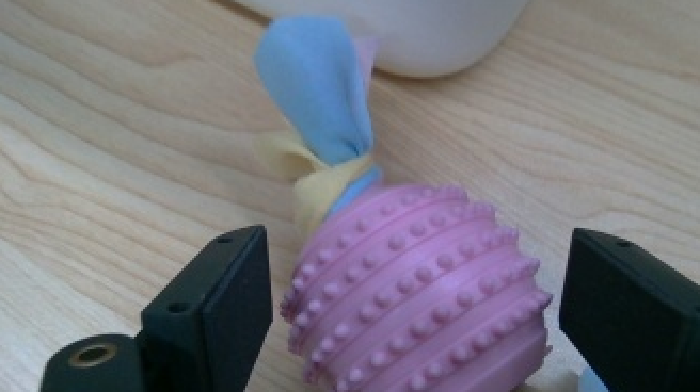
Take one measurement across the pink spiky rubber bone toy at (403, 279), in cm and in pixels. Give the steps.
True span ≈ 4.3 cm
Endpoints: (291, 329), (516, 231)
Span in pixels = √((516 - 291)² + (329 - 231)²) = 245 px
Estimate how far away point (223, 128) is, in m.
0.15
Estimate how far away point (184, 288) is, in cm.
7.2
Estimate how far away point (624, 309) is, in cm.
7.8
